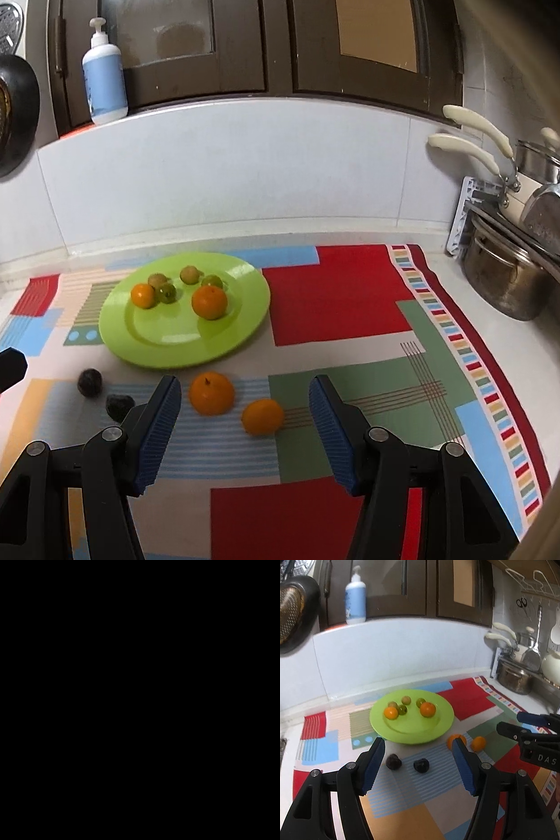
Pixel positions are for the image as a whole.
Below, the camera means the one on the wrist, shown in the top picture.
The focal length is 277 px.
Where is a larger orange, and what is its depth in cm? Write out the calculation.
Pixel: (212, 393)
Opposite edges: (188, 398), (235, 389)
Size in pixels = sqrt((235 - 188)^2 + (398 - 389)^2) = 48 px
Physical size: about 4.1 cm
Distance from the camera = focal length * physical size / size in pixels = 277 * 4.1 / 48 = 23.7 cm
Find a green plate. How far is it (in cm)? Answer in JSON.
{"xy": [246, 329], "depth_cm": 29.1}
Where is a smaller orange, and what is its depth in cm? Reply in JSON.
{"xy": [262, 416], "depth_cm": 20.6}
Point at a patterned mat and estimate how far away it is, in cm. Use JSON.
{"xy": [340, 293], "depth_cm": 35.4}
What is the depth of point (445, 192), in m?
0.373
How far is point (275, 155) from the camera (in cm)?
34.5
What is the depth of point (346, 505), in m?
0.161
